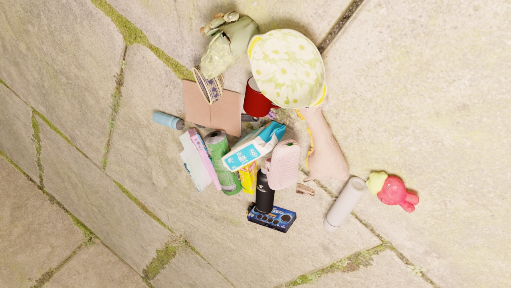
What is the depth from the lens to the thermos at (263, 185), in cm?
117.0
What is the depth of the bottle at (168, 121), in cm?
126.9
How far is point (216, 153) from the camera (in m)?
1.123
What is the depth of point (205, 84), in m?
0.988
